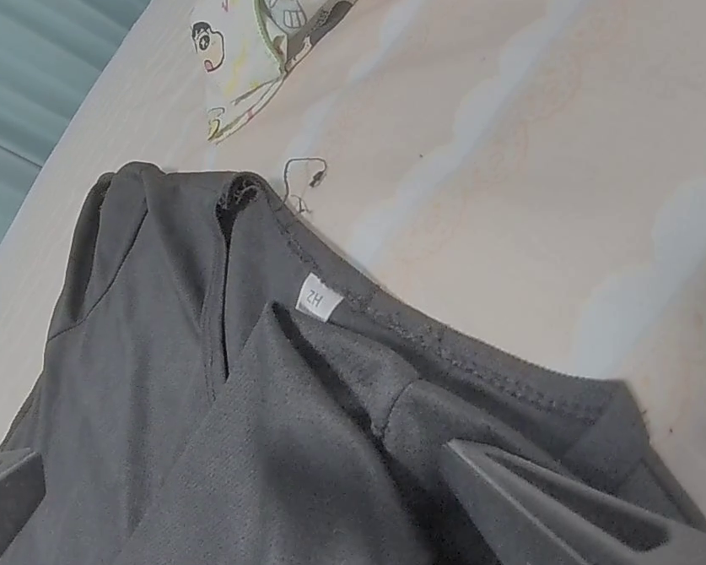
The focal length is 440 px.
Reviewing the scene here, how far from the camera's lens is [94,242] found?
0.319 meters

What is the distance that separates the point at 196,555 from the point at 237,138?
0.218 m

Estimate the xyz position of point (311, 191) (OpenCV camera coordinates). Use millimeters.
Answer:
(-17, -39, 186)

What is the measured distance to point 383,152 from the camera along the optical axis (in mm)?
169

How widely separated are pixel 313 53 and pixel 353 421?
0.203m

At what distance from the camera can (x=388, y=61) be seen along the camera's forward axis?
0.188 meters

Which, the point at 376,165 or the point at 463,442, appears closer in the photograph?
the point at 463,442

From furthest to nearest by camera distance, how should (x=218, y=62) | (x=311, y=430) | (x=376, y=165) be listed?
(x=218, y=62) → (x=376, y=165) → (x=311, y=430)

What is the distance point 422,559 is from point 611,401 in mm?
53

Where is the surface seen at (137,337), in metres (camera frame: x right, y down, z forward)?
(-0.122, 0.034, 0.231)

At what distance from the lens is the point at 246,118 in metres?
0.250

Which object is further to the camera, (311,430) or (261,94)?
(261,94)

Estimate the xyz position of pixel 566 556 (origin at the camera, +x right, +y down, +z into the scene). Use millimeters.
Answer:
(35, 42, 63)

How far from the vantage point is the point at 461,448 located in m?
0.095

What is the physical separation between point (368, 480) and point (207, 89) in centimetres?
26.1

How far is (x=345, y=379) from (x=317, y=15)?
0.203m

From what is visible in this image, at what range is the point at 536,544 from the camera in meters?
0.070

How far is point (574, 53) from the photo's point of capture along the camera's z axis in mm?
130

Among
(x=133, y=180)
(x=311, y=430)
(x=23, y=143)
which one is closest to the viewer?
(x=311, y=430)

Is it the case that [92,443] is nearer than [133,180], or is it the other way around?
[92,443]

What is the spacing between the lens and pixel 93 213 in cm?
32.4

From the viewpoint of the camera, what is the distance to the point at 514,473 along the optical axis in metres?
0.085

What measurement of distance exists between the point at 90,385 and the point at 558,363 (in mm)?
262
